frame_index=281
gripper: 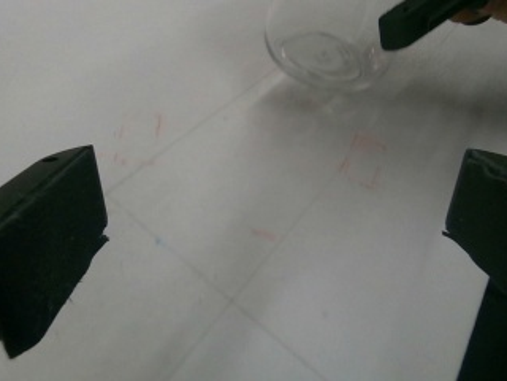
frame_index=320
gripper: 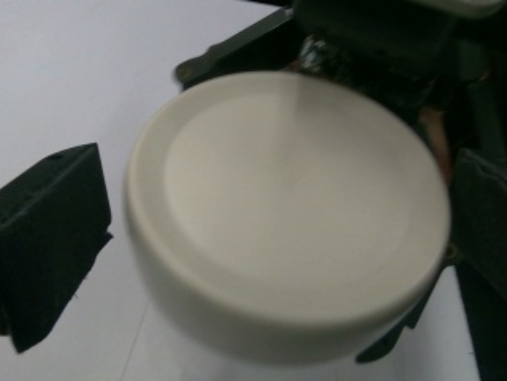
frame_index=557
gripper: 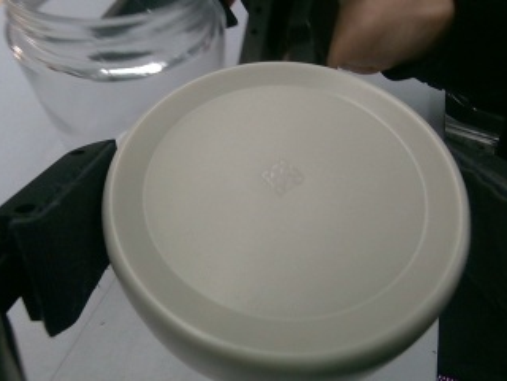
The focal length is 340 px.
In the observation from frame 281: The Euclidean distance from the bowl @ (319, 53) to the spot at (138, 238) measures 22.8 cm.
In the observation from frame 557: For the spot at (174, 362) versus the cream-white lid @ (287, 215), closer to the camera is the cream-white lid @ (287, 215).
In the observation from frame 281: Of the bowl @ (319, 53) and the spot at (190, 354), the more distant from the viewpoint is the bowl @ (319, 53).
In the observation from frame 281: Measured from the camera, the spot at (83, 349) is 14.5 cm away.
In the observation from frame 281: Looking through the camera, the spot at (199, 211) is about 19.4 cm away.
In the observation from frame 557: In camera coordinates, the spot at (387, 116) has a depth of 9.4 cm.
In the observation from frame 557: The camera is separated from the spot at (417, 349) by 20.1 cm.
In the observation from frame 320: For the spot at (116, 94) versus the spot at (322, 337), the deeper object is the spot at (116, 94).
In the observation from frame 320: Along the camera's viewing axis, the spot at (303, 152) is 8.8 cm out.
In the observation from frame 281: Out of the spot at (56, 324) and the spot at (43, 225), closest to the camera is the spot at (43, 225).
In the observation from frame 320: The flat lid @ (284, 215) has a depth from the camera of 7.7 cm.
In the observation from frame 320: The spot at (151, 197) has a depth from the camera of 7.6 cm.
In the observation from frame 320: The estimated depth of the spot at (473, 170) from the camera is 8.0 cm.
